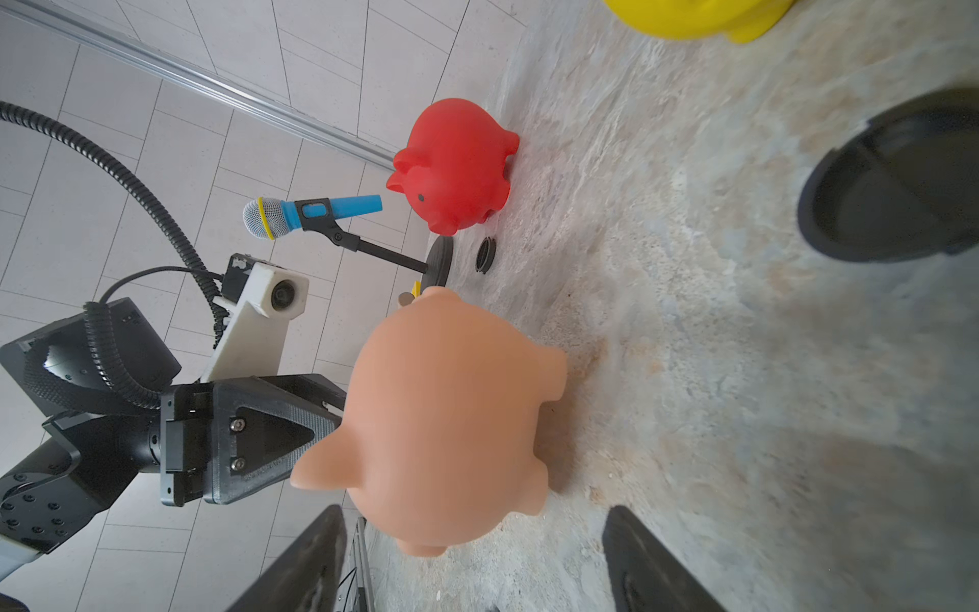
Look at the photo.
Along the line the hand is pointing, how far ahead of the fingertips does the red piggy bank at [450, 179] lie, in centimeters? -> Something like 28.6 centimeters.
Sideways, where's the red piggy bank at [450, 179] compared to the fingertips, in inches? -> Best guess: 1.0 inches left.
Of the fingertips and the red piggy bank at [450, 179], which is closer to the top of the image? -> The red piggy bank at [450, 179] is nearer the top of the image than the fingertips.
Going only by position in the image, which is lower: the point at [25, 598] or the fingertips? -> The point at [25, 598] is lower in the image.
